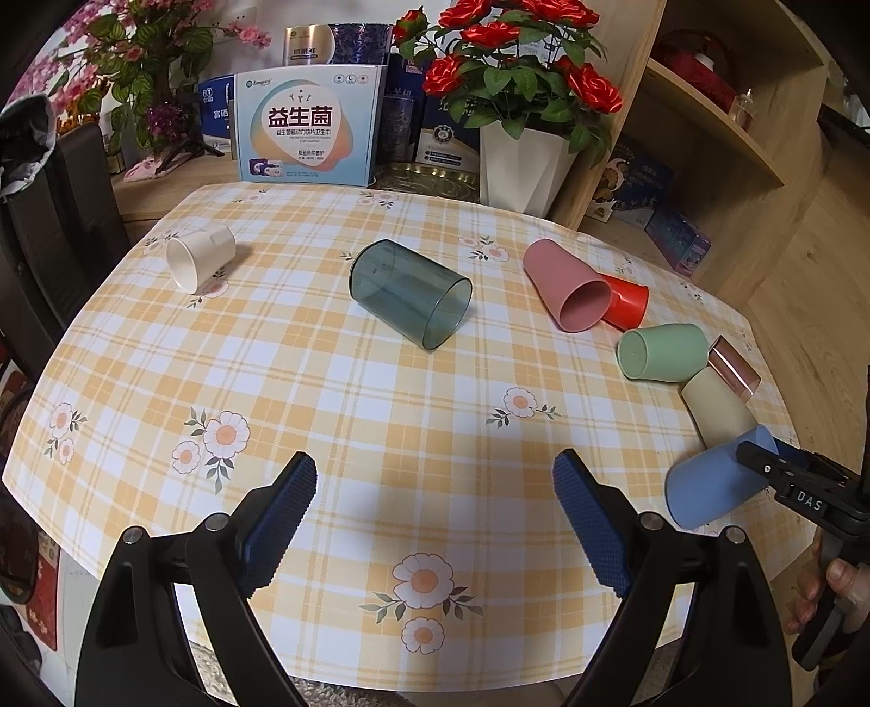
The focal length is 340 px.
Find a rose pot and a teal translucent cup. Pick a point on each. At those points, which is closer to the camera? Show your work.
Rose pot: pixel (523, 173), depth ≈ 44.5 cm
Teal translucent cup: pixel (409, 290), depth ≈ 26.1 cm
Compare the depths: 26.1 < 44.5
Closer to the camera: teal translucent cup
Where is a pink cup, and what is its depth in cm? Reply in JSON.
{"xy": [572, 290], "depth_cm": 30.7}
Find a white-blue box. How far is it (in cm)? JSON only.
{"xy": [306, 123], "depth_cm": 44.8}
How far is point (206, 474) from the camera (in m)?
0.191
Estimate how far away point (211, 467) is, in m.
0.195
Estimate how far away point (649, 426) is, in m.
0.293
